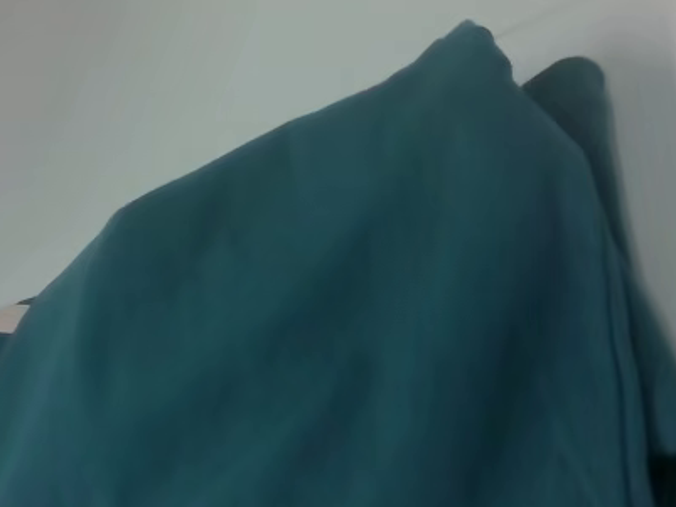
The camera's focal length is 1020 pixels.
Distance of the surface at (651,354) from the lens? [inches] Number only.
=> 10.2
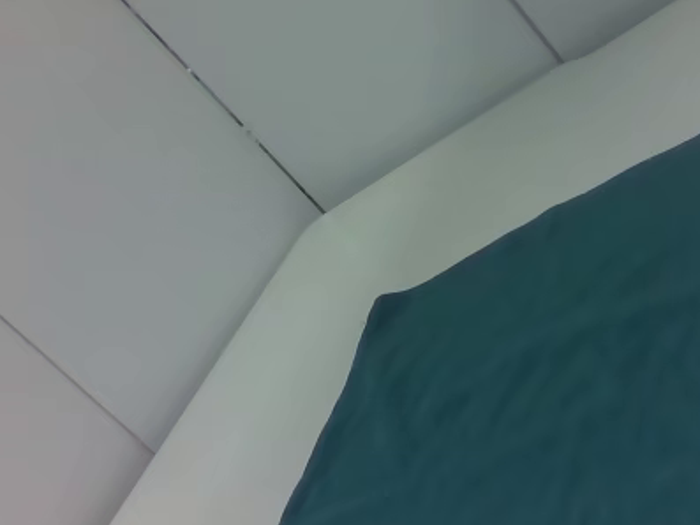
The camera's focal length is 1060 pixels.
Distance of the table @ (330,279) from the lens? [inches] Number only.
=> 40.4
